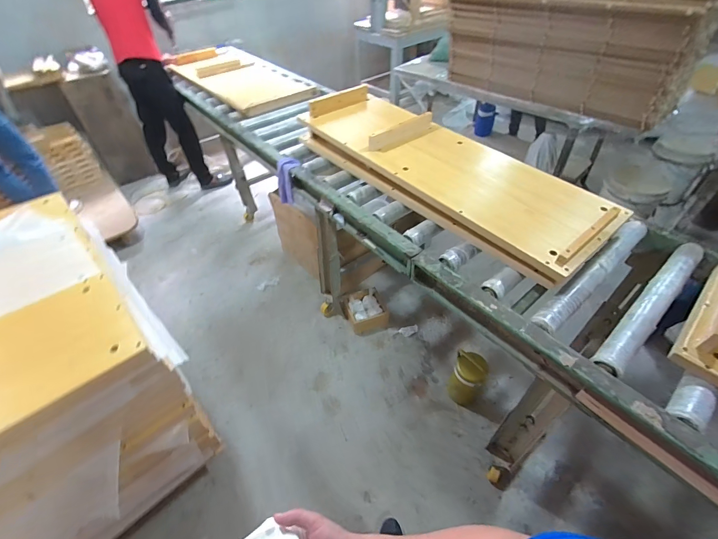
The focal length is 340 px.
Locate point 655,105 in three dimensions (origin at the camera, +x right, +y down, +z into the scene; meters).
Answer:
(1.159, -0.642, 1.329)

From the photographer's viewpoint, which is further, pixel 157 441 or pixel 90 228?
pixel 90 228

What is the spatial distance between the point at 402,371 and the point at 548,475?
0.640 meters

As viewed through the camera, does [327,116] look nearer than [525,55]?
Yes

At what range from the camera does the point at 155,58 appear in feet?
6.570

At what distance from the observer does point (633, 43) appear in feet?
4.105

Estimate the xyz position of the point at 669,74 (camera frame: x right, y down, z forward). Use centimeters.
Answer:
(114.1, -71.5, 124.9)

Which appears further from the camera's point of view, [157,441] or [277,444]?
[277,444]

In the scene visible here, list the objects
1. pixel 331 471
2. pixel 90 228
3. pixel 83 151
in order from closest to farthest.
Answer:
pixel 331 471
pixel 90 228
pixel 83 151

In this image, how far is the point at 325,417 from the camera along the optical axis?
1.400 meters

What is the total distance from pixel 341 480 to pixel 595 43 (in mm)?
1964

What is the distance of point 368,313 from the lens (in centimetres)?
167.4

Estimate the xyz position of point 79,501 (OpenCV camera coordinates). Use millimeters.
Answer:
(-770, 640, 934)

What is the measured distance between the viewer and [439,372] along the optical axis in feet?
5.122

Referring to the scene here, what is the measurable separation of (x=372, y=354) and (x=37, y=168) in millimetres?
2194

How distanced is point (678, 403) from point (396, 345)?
41.59 inches

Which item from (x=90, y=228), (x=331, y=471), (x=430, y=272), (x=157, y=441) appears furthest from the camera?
(x=90, y=228)

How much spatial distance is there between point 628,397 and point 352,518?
0.952m

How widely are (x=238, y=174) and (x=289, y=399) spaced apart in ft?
4.555

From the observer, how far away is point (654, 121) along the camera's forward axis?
1374mm

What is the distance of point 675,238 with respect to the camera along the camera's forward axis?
99.1cm

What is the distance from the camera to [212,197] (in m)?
2.493

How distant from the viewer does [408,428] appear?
4.490ft
